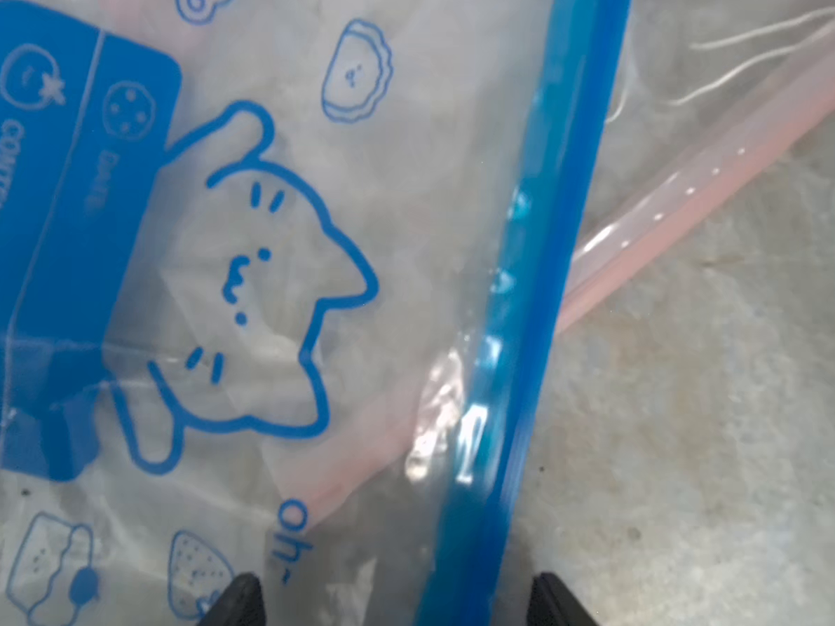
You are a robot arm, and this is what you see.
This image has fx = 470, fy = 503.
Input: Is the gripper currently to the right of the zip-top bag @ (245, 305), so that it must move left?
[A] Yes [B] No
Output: [A] Yes
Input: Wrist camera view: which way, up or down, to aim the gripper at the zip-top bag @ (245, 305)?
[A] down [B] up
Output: [B] up
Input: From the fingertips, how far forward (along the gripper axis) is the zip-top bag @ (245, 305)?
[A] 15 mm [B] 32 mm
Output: [B] 32 mm
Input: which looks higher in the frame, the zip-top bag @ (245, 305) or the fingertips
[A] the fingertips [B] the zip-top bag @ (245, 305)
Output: [B] the zip-top bag @ (245, 305)
